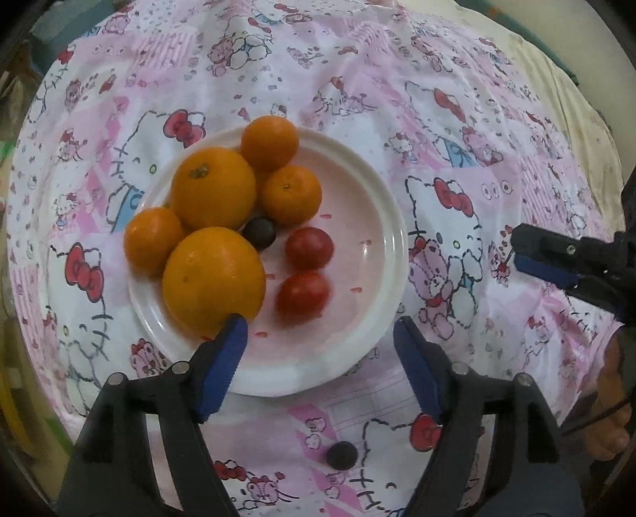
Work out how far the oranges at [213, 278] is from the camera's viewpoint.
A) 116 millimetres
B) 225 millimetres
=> A
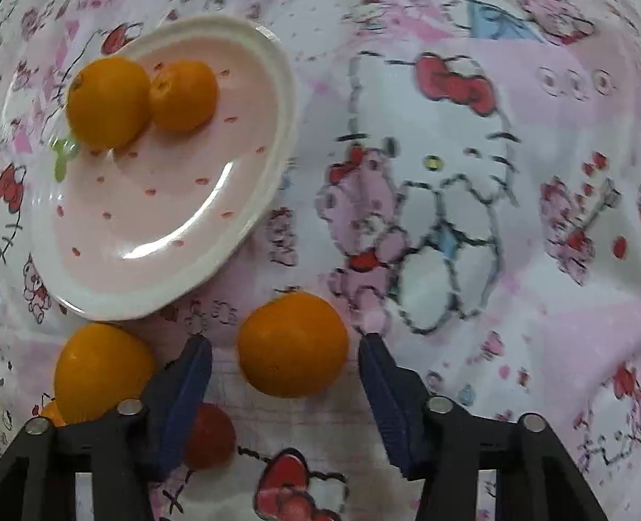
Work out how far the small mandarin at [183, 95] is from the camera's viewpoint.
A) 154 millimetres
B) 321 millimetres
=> A
